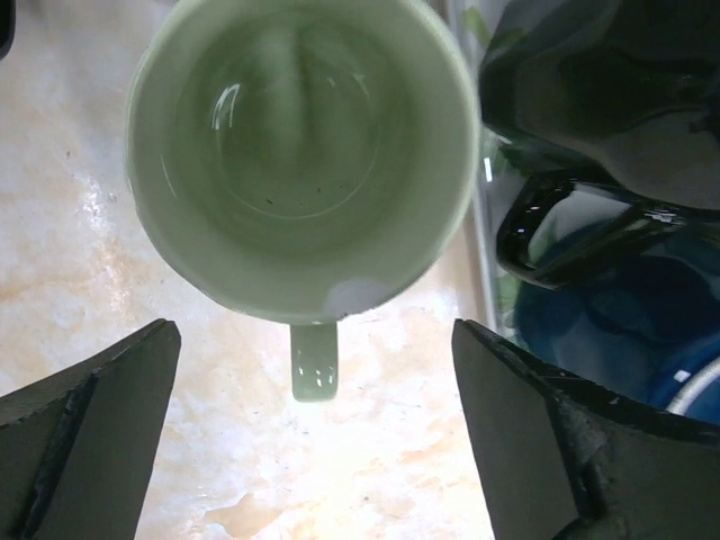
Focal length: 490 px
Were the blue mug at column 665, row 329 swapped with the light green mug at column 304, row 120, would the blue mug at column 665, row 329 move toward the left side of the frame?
yes
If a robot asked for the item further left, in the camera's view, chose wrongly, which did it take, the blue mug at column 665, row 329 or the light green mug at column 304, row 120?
the blue mug
